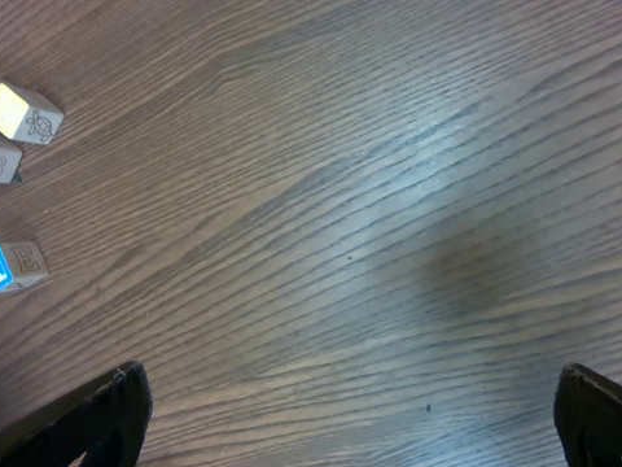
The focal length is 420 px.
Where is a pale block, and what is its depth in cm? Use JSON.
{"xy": [23, 116], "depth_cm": 29.8}
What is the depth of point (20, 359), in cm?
34.7
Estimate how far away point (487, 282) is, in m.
0.26
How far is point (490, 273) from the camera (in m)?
0.26
